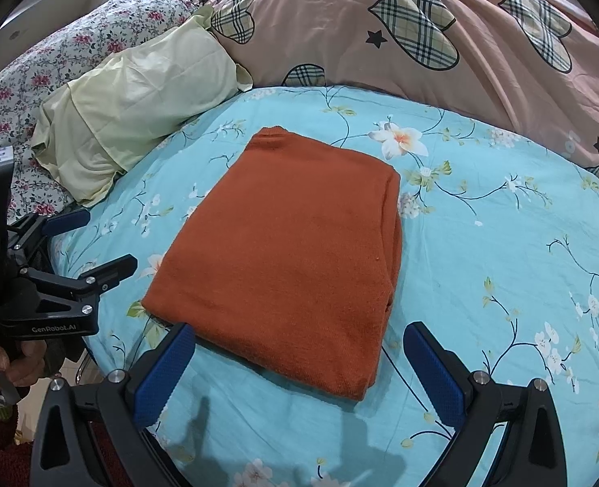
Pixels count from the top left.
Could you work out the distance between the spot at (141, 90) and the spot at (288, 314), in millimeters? 572 millimeters
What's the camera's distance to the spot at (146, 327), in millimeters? 221 millimeters
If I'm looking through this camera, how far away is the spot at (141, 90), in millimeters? 398 millimeters
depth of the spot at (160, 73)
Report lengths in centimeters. 41.7 centimeters
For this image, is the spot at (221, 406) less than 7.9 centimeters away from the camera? nope
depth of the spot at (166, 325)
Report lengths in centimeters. 22.3 centimeters
